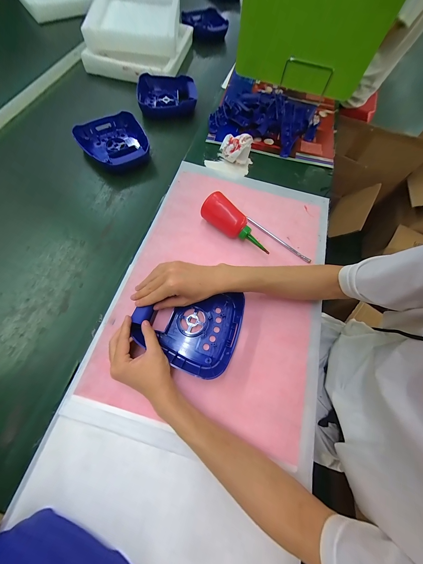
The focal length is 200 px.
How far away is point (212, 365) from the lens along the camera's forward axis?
34.9 centimetres

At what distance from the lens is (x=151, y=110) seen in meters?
0.59

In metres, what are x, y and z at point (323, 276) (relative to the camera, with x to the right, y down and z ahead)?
(0.196, -0.010, 0.351)

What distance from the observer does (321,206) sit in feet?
1.69

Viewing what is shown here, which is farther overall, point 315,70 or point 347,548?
point 315,70

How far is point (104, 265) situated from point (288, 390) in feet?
1.40

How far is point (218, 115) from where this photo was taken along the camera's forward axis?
593 millimetres

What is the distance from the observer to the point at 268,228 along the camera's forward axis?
47.5cm

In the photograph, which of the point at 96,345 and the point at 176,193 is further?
the point at 176,193

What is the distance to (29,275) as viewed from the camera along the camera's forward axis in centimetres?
40.2

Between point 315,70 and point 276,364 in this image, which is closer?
point 276,364

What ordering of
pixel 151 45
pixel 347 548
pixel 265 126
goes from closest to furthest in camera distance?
pixel 347 548 → pixel 265 126 → pixel 151 45

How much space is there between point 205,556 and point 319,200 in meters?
0.69

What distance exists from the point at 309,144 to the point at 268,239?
367mm

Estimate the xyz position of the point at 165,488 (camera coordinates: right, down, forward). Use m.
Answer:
(-0.065, 0.296, 0.286)

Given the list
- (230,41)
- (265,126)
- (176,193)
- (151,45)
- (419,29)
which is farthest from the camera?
(419,29)

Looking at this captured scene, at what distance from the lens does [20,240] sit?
0.43 m

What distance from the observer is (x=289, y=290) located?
0.36 metres

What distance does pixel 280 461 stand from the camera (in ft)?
1.00

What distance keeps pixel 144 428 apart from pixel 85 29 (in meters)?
1.05

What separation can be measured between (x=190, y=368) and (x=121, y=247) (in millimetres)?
295

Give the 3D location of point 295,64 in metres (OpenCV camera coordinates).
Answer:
(0.261, -0.681, 0.627)

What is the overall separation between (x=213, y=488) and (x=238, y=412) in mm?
102
